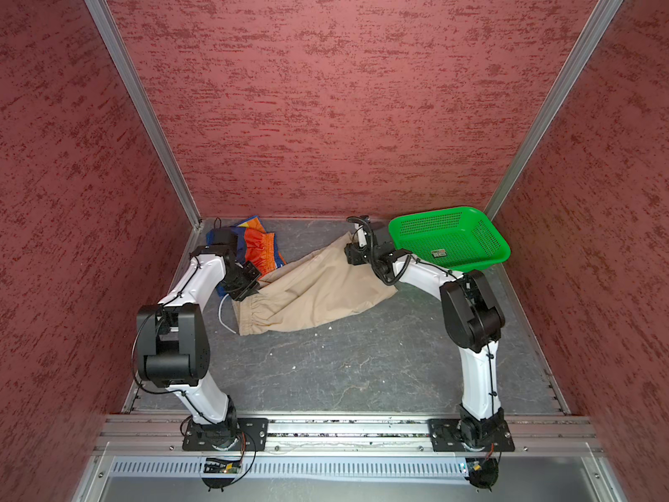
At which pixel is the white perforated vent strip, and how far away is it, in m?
(289, 469), 0.713 m
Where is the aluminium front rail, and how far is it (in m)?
(578, 434), 0.776 m
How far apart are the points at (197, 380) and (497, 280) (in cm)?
100.9
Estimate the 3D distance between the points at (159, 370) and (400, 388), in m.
0.618
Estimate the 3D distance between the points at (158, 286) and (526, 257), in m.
1.245
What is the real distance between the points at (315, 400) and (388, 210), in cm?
75.6
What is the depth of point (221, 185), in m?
1.142
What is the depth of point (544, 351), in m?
0.946
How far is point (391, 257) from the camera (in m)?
0.772
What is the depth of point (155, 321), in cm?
47.2
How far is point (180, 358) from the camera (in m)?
0.474
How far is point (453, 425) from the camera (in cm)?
76.3
